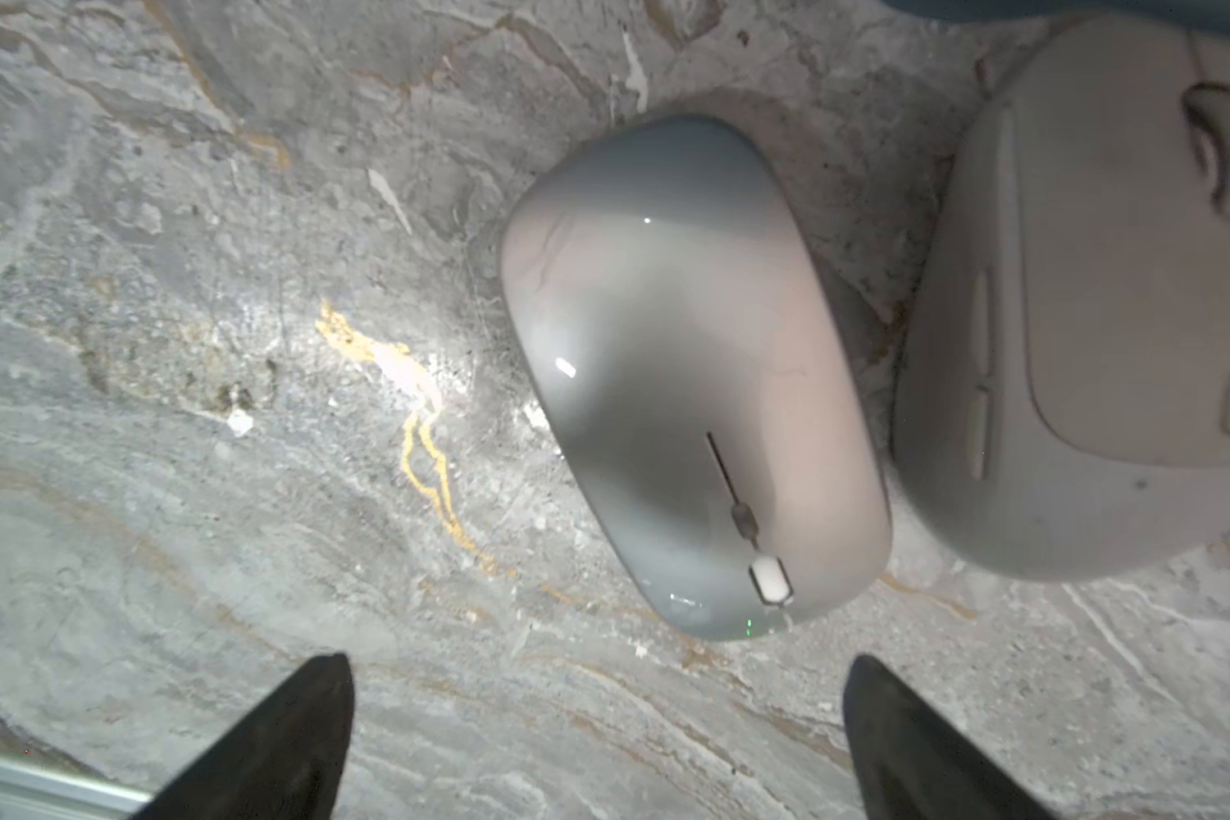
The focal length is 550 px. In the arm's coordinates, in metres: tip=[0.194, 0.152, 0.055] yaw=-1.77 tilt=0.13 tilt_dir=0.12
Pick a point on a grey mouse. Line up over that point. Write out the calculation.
Grey mouse: at (669, 313)
Where the gripper would land: (608, 520)
Offset right in the picture ≈ 0.010 m
Offset up in the picture ≈ 0.055 m
Picture right, in the arm's axes = (cos(yaw), sin(yaw)) = (cos(-1.77), sin(-1.77)) = (-0.198, -0.980)
Picture up, in the arm's axes = (-sin(yaw), cos(yaw)) = (0.980, -0.198)
Move = offset right × picture right + offset up × picture up = 0.010 × (-0.198, -0.980) + 0.055 × (0.980, -0.198) = (0.052, -0.021) m
Target = tip + move = (0.194, 0.152) + (0.052, -0.021) = (0.246, 0.131) m
Distance to move = √(0.052² + (-0.021)²) = 0.056 m
Lined up to begin with (within 0.02 m)? 0.056 ≥ 0.02, so no
